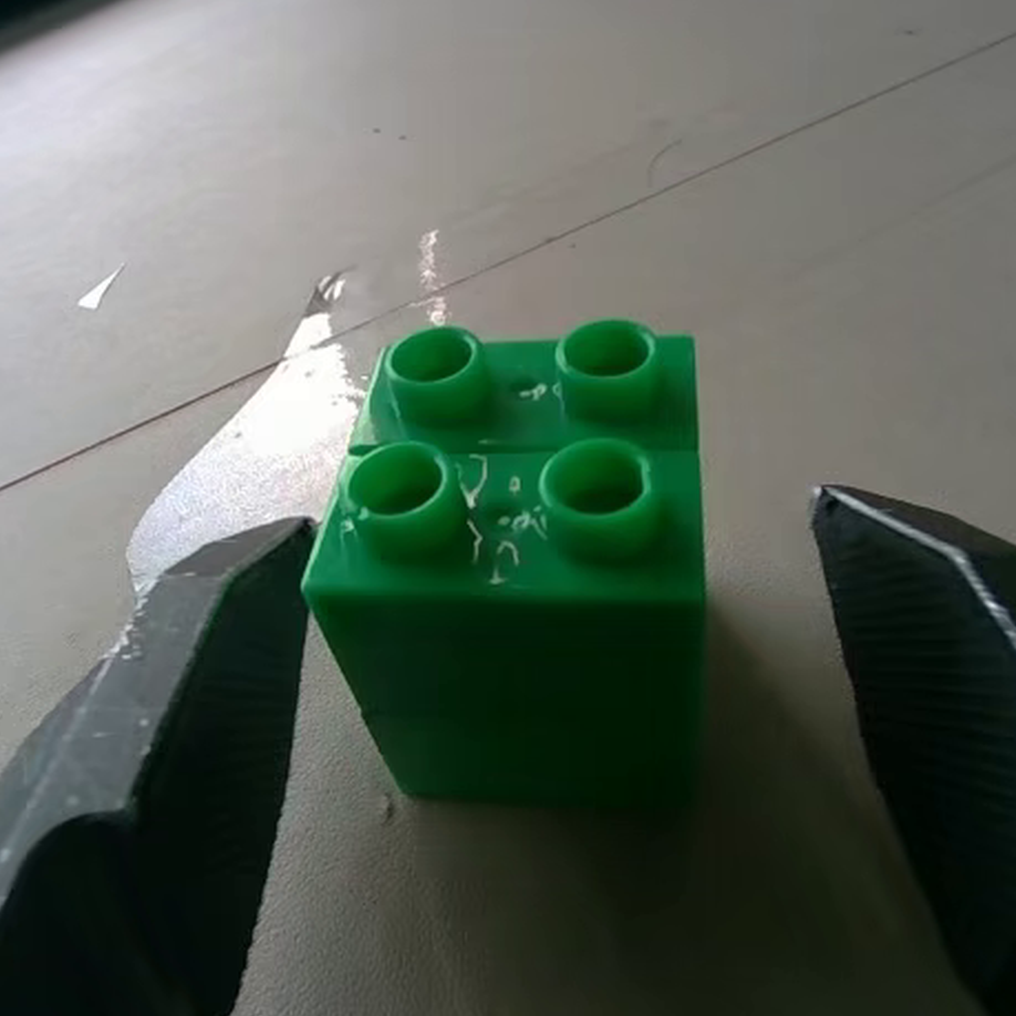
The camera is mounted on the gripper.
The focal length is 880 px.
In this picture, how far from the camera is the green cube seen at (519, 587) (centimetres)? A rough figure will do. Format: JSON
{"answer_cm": 7}

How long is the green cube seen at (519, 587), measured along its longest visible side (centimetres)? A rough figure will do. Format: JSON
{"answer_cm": 5}

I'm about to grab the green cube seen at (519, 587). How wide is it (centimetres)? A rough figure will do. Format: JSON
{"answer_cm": 3}

